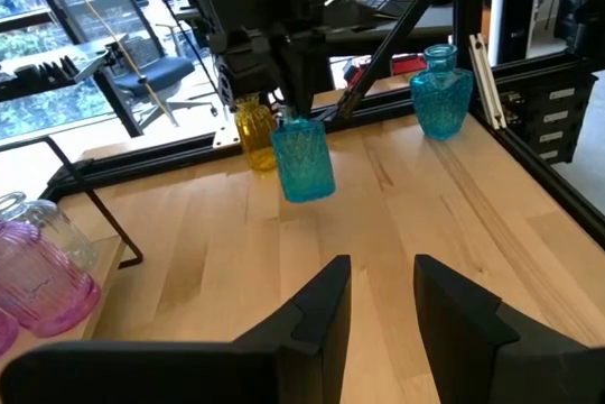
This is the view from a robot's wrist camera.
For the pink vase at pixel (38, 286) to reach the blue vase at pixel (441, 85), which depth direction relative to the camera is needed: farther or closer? farther
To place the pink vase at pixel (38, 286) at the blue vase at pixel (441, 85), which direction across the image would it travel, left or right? right
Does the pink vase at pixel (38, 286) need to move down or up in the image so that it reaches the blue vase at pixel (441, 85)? up
